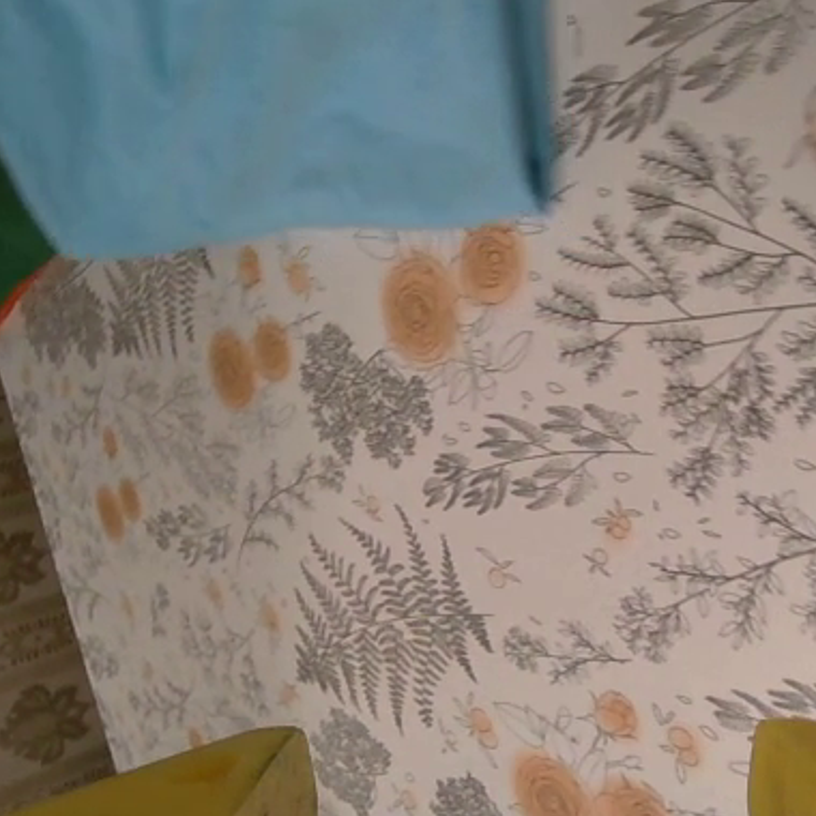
The blue cloth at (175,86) is positioned to the gripper's left.
The up/down move of the end effector in its own frame that lines it up with the blue cloth is 0.060 m up.
